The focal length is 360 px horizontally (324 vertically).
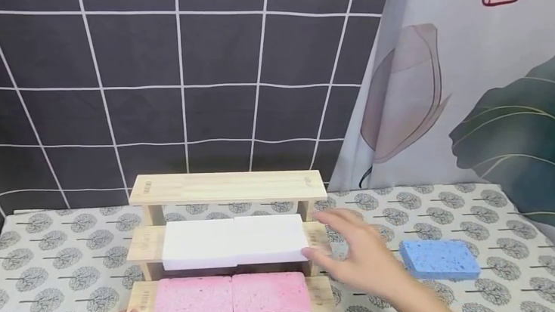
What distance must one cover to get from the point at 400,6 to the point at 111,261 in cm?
67.1

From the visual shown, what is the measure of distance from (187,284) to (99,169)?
295 mm

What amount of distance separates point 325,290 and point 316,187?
0.17m

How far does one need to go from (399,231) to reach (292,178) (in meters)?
0.27

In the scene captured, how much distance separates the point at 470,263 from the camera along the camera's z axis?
2.074 feet

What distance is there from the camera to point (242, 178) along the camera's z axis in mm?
574

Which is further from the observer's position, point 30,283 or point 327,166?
point 327,166

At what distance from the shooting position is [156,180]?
55.1cm

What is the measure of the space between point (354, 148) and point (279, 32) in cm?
31.0

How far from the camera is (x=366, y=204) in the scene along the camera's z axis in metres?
0.76

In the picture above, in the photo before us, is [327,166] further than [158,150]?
Yes

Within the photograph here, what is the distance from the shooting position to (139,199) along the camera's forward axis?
51.9cm

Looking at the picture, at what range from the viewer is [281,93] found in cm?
59.6

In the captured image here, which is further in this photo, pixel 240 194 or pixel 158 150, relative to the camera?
pixel 158 150

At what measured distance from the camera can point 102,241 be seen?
0.63 meters

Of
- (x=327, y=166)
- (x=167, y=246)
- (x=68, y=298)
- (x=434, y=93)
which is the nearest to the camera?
(x=167, y=246)

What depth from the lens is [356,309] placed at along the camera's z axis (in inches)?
22.53

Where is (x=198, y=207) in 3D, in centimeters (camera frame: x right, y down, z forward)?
(-16.4, 12.0, 72.9)

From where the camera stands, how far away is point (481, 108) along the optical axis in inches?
28.12

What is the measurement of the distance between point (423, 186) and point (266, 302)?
48.4 centimetres

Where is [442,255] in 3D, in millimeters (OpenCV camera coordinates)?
(274, 185, 640)

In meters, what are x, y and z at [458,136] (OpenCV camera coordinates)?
(0.350, -0.043, 0.738)

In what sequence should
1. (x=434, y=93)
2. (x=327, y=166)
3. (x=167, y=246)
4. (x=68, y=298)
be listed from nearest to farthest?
1. (x=167, y=246)
2. (x=68, y=298)
3. (x=434, y=93)
4. (x=327, y=166)
